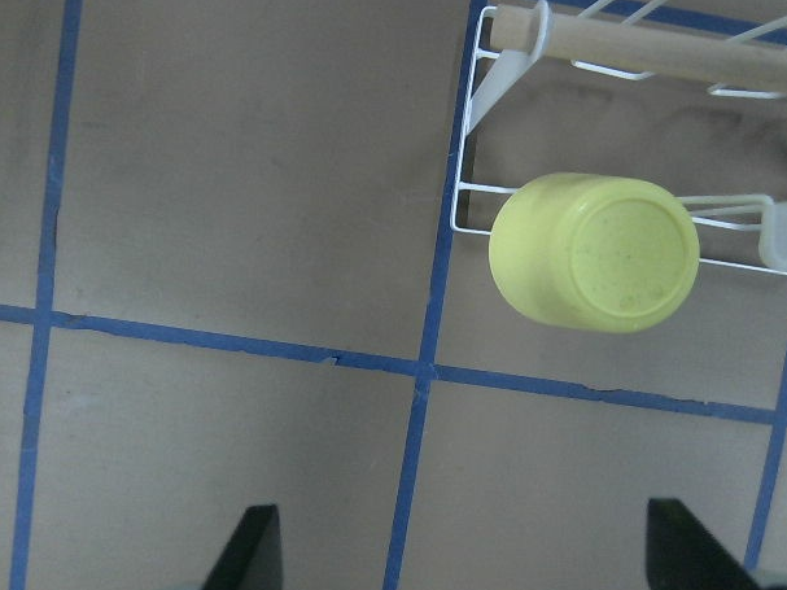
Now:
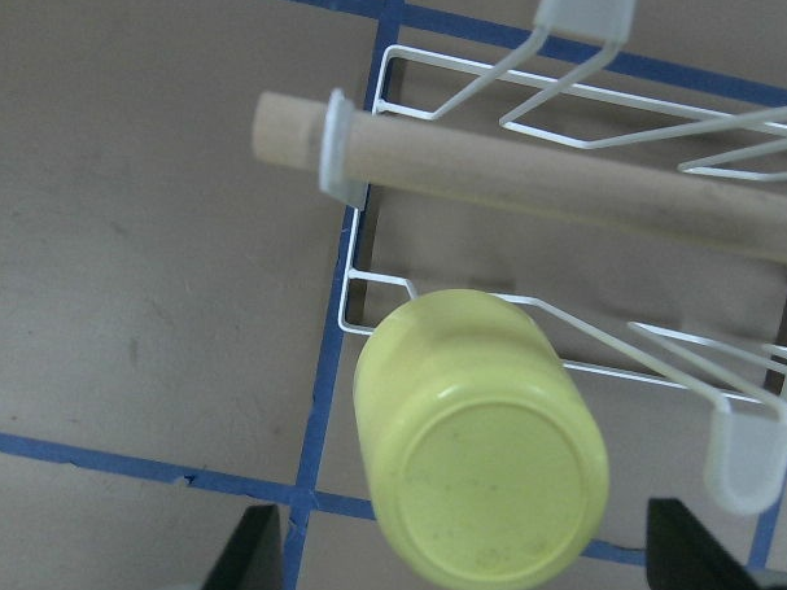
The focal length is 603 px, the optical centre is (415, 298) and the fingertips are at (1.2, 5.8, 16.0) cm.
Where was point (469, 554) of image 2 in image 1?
[615, 300]
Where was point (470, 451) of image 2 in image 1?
[614, 232]
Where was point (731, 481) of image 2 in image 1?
[777, 249]
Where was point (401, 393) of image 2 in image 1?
[562, 208]
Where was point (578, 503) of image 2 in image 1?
[683, 263]
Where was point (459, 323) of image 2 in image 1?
[584, 175]
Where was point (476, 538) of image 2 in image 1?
[619, 290]
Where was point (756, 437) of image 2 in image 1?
out of view
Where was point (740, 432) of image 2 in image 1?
[781, 217]
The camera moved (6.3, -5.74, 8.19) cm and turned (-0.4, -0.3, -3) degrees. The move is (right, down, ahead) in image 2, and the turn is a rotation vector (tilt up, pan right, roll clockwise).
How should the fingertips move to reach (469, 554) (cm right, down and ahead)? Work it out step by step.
Match in image 1: (615, 300)
Lens distortion: small
With the camera's turn undone = (615, 300) rotated by (0.4, 0.3, 3) degrees = (618, 306)
Parallax in y = 306 - 554 = -248 px
Pixels from centre = 306 - 298 = 8 px
Depth = (focal length * move down - pixels from centre * move ahead) / parallax = (603 * (-5.74) - 8 * 8.19) / (-248) = (-3461.22 - 65.52) / (-248) = -3526.74 / (-248) = 14.2 cm
Right of the camera = (x - centre x) * depth / focal length = (469 - 415) * 14.2 / 603 = 1.3 cm
Down from the camera = (y - centre y) * depth / focal length = (554 - 298) * 14.2 / 603 = 6.0 cm
From the fingertips = (right, down, depth) - fingertips = (1.3, 6.0, 14.2) - (1.2, 5.8, 16.0) = (0.1, 0.2, -1.8) cm
Would the fingertips close on that exact spot? yes
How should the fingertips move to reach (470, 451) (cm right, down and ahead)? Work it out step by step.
Match in image 1: (614, 232)
Lens distortion: small
With the camera's turn undone = (614, 232) rotated by (0.4, 0.3, 3) degrees = (621, 238)
Parallax in y = 238 - 451 = -213 px
Pixels from centre = 238 - 298 = -60 px
Depth = (focal length * move down - pixels from centre * move ahead) / parallax = (603 * (-5.74) - (-60) * 8.19) / (-213) = (-3461.22 - (-491.4)) / (-213) = -2969.82 / (-213) = 13.9 cm
Right of the camera = (x - centre x) * depth / focal length = (470 - 415) * 13.9 / 603 = 1.3 cm
Down from the camera = (y - centre y) * depth / focal length = (451 - 298) * 13.9 / 603 = 3.5 cm
From the fingertips = (right, down, depth) - fingertips = (1.3, 3.5, 13.9) - (1.2, 5.8, 16.0) = (0.1, -2.3, -2.1) cm
Would the fingertips close on that exact spot? no
